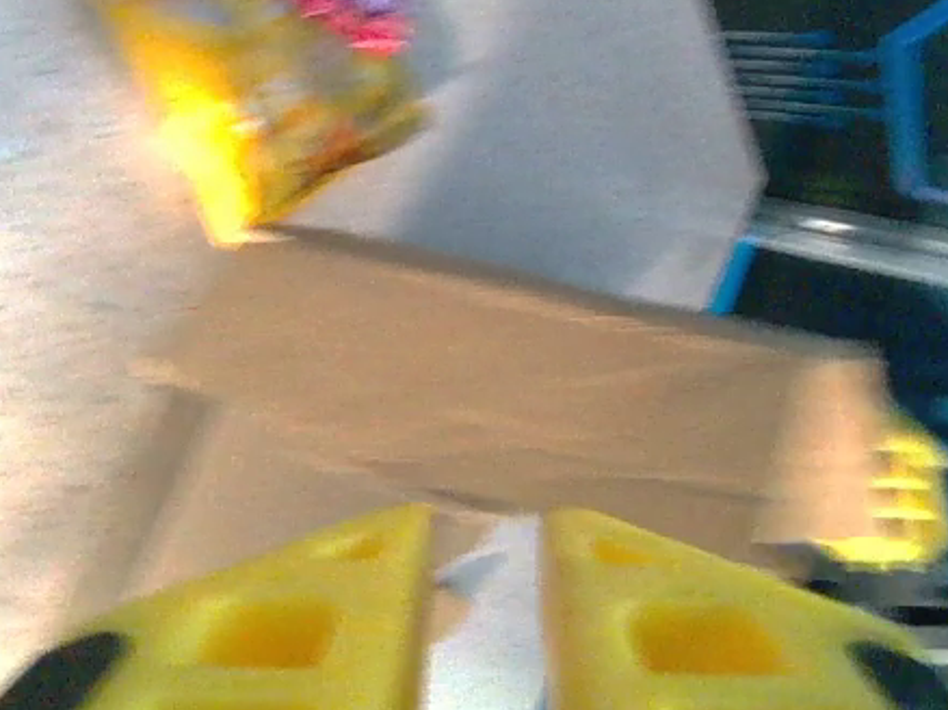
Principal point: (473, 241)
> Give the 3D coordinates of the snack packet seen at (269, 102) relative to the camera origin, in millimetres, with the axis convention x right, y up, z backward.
-81, 55, -332
